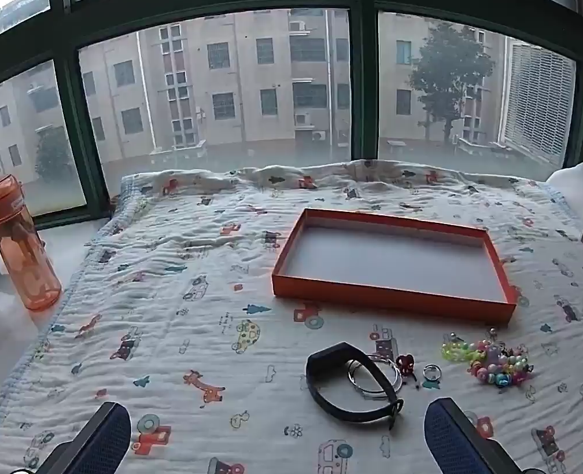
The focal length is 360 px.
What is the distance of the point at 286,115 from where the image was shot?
28.50 inches

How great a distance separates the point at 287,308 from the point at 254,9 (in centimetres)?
57.1

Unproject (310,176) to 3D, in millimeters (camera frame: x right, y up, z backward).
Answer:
(41, 126, -738)

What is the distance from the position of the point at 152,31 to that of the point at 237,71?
20.2 centimetres

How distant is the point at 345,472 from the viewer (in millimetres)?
230

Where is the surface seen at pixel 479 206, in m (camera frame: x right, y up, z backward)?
(0.377, 0.074, -0.649)

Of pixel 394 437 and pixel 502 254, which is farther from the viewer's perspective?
pixel 502 254

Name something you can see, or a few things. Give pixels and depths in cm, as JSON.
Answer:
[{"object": "quilt", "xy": [172, 360], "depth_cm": 34.6}, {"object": "orange tray", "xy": [391, 296], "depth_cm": 39.4}, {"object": "black wristband", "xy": [354, 386], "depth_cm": 30.8}]

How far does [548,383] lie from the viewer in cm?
28.3

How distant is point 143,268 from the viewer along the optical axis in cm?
49.2

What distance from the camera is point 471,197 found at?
68.3 centimetres

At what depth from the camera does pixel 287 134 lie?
74.3 cm

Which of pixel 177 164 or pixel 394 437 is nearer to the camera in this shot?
pixel 394 437

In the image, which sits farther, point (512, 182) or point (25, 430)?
point (512, 182)

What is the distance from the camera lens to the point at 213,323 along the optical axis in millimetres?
396

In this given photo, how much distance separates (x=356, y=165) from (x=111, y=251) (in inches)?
19.70

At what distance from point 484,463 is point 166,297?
17.06 inches

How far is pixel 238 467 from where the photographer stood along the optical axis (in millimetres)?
237
